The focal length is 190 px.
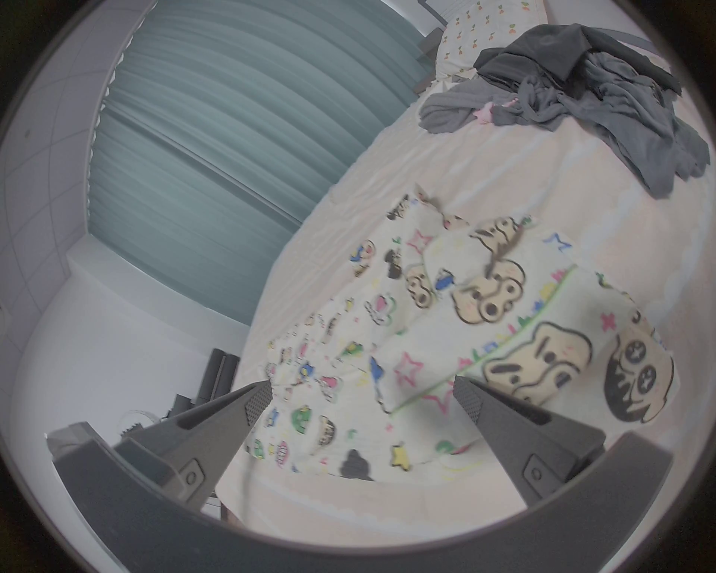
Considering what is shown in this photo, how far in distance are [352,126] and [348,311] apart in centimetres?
136.5

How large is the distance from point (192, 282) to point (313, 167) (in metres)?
1.776

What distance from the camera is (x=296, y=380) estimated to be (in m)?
0.321

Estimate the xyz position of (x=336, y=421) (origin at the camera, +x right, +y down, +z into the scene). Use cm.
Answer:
(-2.3, 15.3, 19.1)

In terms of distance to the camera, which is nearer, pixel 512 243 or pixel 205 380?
pixel 512 243

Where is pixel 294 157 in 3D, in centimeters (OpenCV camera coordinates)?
(-44.3, -90.5, 116.6)

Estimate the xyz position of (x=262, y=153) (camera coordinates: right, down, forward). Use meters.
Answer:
(-0.672, -0.941, 1.111)

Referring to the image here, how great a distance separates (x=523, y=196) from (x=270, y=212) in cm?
161.1

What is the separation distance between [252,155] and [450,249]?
155.1 cm

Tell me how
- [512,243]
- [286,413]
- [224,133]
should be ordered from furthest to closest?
1. [224,133]
2. [286,413]
3. [512,243]

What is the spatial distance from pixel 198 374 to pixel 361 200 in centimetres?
240.8

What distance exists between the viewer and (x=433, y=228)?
0.189 metres

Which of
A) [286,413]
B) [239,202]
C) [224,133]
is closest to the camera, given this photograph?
[286,413]

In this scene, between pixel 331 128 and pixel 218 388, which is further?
pixel 218 388

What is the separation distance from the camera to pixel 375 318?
0.227m

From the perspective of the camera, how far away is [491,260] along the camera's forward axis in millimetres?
124

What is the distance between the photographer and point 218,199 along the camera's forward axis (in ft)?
4.130

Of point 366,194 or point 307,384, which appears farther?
point 366,194

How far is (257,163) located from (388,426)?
161.2 cm

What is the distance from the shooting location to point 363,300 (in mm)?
268

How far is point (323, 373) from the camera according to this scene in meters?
0.268

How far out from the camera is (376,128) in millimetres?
1092

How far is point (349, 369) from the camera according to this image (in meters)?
0.228
